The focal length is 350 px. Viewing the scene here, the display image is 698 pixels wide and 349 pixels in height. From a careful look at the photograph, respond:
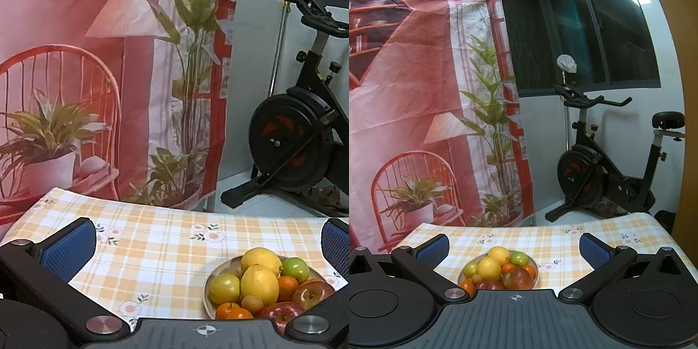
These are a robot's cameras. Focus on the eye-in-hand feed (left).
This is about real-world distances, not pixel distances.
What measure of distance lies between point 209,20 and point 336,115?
2.356ft

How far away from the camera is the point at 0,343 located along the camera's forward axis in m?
0.055

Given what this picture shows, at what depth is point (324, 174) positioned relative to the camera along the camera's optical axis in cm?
150.7

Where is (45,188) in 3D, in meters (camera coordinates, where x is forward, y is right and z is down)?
(0.772, -0.298, 0.036)

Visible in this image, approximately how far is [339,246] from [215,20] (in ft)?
3.474

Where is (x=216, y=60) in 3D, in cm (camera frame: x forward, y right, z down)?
(111.2, 13.6, -37.5)

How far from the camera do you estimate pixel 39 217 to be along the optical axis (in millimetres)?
654

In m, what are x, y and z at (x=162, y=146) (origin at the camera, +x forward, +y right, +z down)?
(1.055, -0.038, -0.082)

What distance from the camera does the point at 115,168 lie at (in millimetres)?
941

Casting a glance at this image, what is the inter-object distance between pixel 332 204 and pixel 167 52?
1.144 m

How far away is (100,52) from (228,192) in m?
1.085

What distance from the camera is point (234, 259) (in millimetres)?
542

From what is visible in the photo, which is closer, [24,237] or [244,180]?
[24,237]

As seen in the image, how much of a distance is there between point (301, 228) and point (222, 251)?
7.16 inches

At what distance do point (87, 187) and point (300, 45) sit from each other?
1405 millimetres

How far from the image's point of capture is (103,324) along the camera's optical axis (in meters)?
0.066

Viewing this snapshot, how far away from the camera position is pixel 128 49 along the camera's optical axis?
0.820 metres

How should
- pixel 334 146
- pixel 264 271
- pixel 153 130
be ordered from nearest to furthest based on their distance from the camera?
pixel 264 271 < pixel 153 130 < pixel 334 146

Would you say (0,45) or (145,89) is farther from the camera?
(145,89)

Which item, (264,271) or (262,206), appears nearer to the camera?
(264,271)

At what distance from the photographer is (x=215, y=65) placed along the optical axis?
1.113 meters

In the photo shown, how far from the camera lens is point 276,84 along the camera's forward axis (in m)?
1.830

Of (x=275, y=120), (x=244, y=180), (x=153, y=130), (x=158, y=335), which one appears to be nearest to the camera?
(x=158, y=335)
